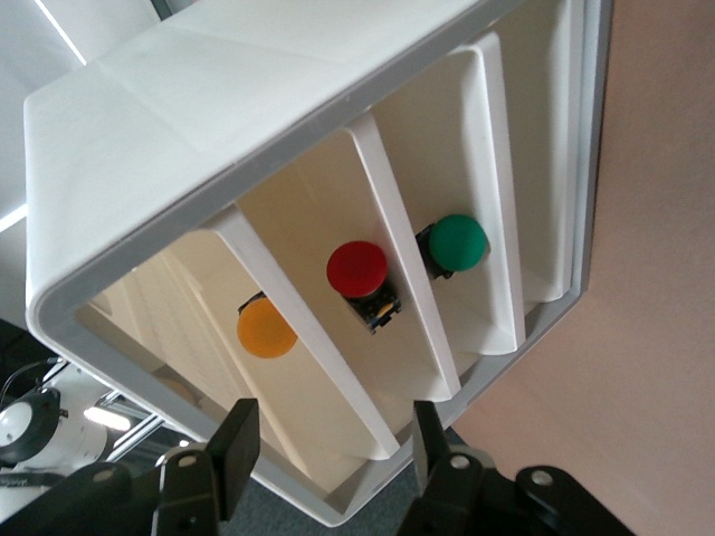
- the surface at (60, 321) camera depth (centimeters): 13.6
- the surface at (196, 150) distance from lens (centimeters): 16.0
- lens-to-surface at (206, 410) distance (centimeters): 19.5
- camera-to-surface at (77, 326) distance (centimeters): 14.0
